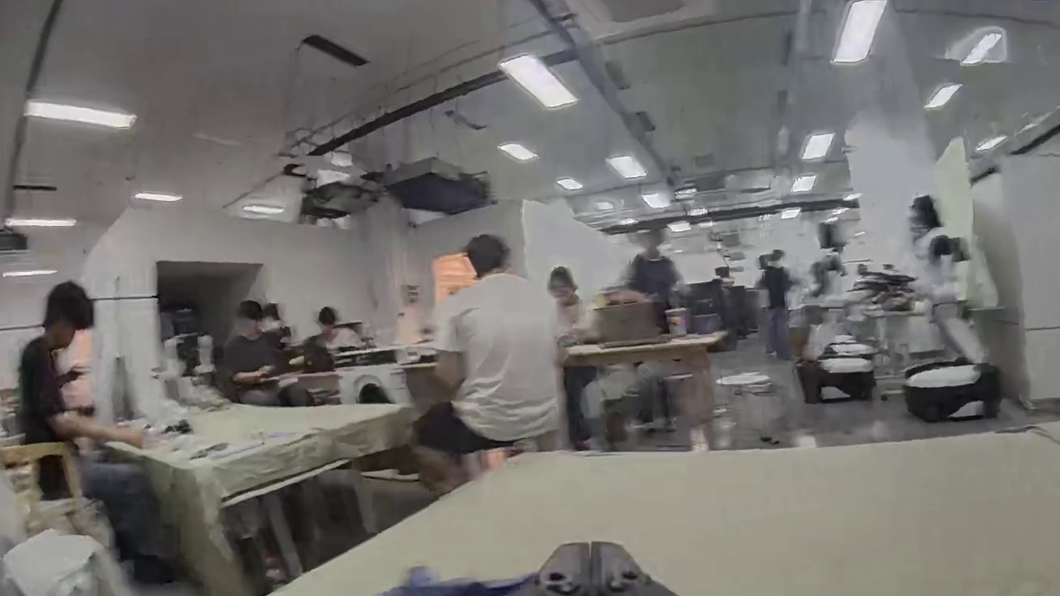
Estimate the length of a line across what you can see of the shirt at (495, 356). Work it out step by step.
Actual size ≈ 64.4 cm
Endpoints: (493, 273), (498, 440)
Size in the image = √((498 - 493)² + (440 - 273)²) = 167 px
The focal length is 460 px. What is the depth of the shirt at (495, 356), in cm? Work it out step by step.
Depth = focal length · actual size / size in the image = 460 · 64.4 / 167 = 177.4 cm
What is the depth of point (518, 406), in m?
1.727
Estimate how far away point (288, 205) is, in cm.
640.4
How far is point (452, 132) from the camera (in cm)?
726.6
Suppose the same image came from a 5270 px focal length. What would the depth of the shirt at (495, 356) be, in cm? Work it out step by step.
Depth = focal length · actual size / size in the image = 5270 · 64.4 / 167 = 2032.3 cm
